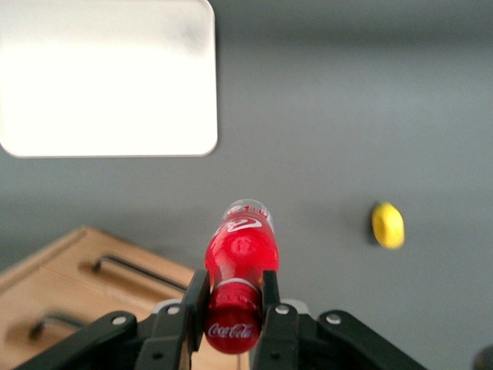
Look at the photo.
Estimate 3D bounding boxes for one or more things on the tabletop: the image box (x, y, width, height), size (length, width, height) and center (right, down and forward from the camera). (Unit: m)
yellow lemon: [371, 203, 33, 46], [0.081, 0.045, 0.051], [0.269, 0.075, 0.568] m

